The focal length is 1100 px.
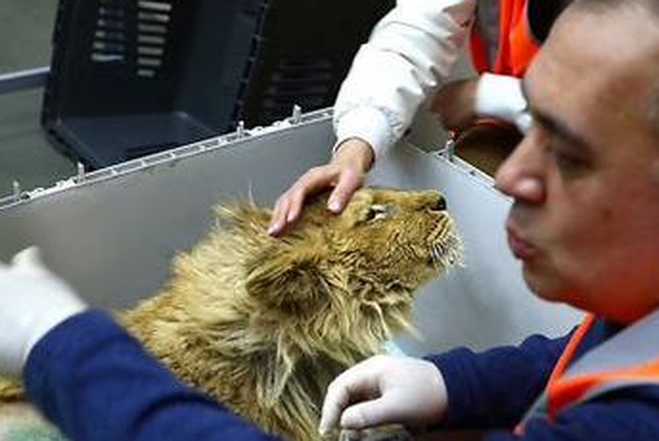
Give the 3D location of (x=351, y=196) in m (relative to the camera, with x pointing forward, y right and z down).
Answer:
(1.51, 0.03, -0.03)

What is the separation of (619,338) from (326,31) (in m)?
1.91

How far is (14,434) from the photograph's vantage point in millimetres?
1294

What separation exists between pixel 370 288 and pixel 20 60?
2219mm

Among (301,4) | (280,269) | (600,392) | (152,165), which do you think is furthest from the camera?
(301,4)

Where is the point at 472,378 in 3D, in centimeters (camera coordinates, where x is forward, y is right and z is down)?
(123, 16, 18)

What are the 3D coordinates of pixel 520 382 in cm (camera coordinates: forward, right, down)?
(124, 22, 18)

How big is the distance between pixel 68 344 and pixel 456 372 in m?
0.50

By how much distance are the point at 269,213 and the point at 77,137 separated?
1.50 metres

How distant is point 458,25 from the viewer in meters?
1.86

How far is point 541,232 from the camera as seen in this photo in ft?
2.75

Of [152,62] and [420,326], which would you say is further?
[152,62]

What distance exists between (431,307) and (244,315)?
1.68ft

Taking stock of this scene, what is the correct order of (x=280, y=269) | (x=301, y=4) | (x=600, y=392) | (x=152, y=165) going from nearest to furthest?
1. (x=600, y=392)
2. (x=280, y=269)
3. (x=152, y=165)
4. (x=301, y=4)

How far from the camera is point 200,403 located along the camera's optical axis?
868 millimetres

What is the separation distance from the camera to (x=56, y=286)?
1000 millimetres

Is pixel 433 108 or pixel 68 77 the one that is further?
pixel 68 77

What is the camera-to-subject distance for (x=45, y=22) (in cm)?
359

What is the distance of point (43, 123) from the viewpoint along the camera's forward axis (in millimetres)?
3001

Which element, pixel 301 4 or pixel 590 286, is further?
pixel 301 4

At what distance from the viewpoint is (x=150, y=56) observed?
2.93 meters

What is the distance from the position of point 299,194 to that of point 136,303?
417 mm

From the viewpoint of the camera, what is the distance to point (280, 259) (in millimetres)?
1384
